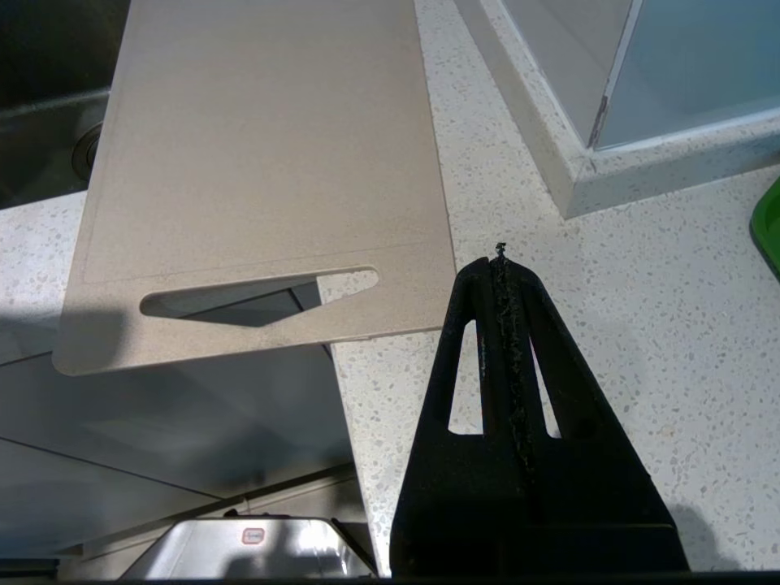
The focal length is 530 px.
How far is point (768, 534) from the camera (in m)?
0.268
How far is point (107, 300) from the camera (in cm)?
34.1
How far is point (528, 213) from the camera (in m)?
0.361
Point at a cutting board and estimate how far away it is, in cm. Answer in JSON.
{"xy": [266, 154], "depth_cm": 38.7}
